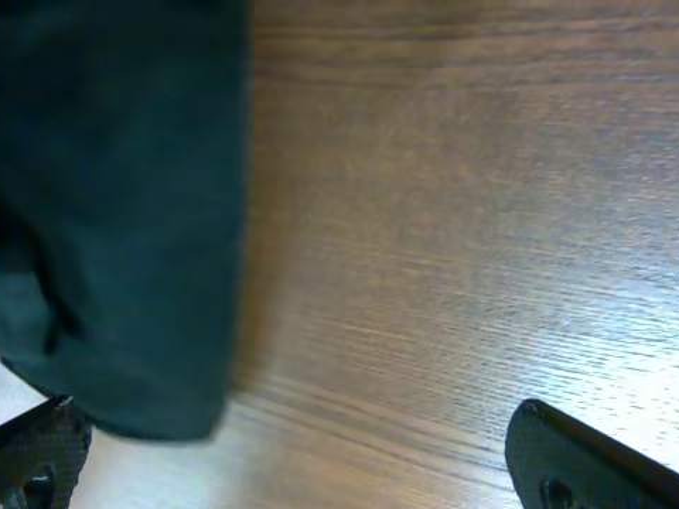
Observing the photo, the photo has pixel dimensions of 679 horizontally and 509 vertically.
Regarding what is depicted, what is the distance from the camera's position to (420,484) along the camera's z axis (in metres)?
0.223

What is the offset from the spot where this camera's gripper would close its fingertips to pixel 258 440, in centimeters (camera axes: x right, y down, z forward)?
(-3.5, 6.7, 15.3)

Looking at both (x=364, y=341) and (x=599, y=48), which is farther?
(x=364, y=341)

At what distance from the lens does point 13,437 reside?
68mm

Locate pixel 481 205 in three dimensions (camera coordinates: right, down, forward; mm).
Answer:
(49, -17, 164)

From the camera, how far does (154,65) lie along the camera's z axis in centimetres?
15.8

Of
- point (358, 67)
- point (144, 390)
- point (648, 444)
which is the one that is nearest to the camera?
point (358, 67)

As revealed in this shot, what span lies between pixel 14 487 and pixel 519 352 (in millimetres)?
164

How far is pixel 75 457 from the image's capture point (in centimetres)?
8.8

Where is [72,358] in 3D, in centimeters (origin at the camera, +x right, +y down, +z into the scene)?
(-12.9, 5.0, 21.0)

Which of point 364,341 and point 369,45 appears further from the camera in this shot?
point 364,341

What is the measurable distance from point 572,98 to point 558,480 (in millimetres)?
110

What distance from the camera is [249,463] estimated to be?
0.847 feet

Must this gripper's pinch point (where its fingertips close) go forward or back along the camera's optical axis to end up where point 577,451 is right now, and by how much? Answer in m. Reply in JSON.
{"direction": "back", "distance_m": 0.017}

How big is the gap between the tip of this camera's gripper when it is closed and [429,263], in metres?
0.099

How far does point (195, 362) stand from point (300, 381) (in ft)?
0.166

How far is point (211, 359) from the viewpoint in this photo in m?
0.209

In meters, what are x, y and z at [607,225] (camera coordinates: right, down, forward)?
(0.085, -0.009, 0.155)

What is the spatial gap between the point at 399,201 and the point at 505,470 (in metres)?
0.128

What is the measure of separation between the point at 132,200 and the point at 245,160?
49 millimetres

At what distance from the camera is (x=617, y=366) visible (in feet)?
0.565

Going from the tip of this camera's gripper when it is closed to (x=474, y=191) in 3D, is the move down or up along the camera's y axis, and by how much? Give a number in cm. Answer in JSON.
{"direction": "up", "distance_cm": 5.6}

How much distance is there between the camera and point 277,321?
211 mm

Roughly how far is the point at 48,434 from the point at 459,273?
14.0cm

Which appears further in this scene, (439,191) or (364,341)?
(364,341)

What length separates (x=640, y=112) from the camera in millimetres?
140

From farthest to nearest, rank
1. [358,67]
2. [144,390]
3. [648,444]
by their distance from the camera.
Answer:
[144,390] > [648,444] > [358,67]
